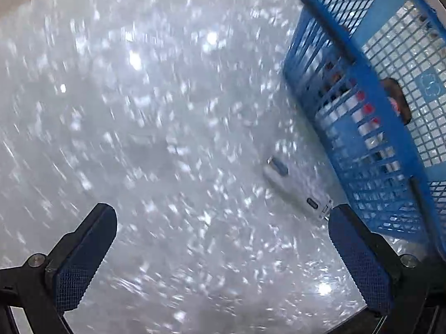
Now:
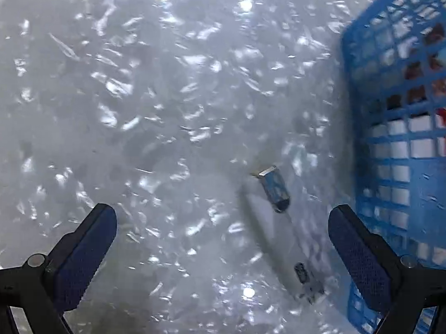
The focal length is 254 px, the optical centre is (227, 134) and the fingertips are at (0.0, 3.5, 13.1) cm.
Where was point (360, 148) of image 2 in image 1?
[317, 128]
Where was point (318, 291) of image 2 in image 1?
[328, 212]
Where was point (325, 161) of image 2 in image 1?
[300, 143]
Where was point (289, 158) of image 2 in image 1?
[280, 149]
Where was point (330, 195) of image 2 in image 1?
[311, 159]
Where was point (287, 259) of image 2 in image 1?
[301, 199]
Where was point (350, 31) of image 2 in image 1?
[286, 66]
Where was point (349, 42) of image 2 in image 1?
[288, 72]
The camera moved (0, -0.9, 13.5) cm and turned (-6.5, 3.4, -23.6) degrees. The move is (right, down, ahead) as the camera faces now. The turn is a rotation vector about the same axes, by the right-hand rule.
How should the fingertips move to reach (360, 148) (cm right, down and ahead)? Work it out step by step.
Same point in image 1: (317, 128)
Lens distortion: too large to triangulate
Depth by eye ≈ 15.2 cm
Right of the camera ≈ 8.8 cm
Down from the camera ≈ 0.9 cm
From the fingertips = (right, down, depth) − fingertips = (8.8, 0.9, 15.2) − (0.0, 3.5, 13.1) = (8.8, -2.6, 2.1) cm
Between the fingers? no
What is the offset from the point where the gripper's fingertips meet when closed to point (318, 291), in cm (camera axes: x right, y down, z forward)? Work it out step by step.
Same point in image 1: (328, 212)
Lens distortion: too large to triangulate
Depth by eye ≈ 13.6 cm
Right of the camera ≈ 6.0 cm
Down from the camera ≈ 10.4 cm
From the fingertips = (right, down, depth) − fingertips = (6.0, 10.4, 13.6) − (0.0, 3.5, 13.1) = (6.0, 6.9, 0.5) cm
Between the fingers? no
